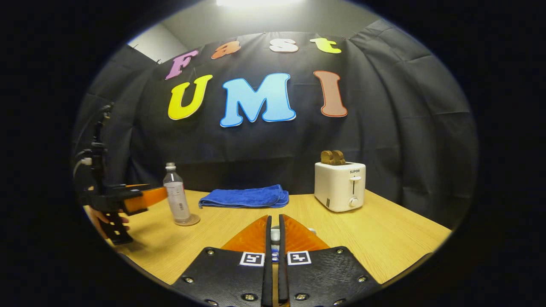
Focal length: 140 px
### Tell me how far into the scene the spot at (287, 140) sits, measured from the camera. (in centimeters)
57.9 centimeters.

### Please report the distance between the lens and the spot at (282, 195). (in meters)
Estimated at 0.514 meters.

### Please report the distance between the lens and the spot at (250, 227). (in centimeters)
About 11.0 centimeters from the camera.

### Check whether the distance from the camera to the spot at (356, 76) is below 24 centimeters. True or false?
false

